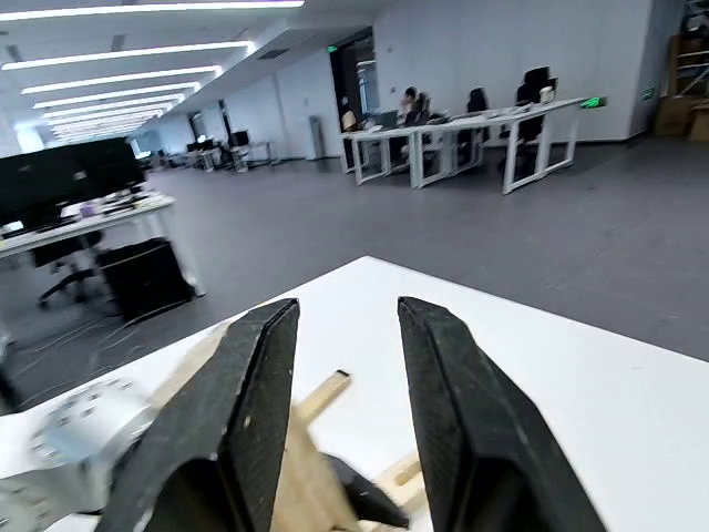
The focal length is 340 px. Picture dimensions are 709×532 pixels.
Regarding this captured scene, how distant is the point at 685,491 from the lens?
24.5 centimetres

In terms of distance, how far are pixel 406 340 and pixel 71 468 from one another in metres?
0.210

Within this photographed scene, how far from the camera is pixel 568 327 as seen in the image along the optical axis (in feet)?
1.402

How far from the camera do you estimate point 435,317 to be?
77 mm

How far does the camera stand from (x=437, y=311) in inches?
3.16

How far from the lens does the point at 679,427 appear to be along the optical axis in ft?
0.954

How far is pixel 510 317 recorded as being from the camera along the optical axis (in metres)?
0.468

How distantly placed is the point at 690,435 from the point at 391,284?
42.4cm

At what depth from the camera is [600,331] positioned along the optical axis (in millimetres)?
410

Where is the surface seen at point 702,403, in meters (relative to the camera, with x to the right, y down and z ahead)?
(0.324, 0.109, 0.304)

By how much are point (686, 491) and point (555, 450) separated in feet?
1.037

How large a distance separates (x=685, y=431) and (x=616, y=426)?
0.052m

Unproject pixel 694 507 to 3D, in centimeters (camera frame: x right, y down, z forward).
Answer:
(24.7, 16.0, 23.4)

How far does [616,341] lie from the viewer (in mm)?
392

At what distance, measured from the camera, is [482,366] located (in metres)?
0.065

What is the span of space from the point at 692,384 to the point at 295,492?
401mm

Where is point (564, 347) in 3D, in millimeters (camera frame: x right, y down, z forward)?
(252, 73, 401)
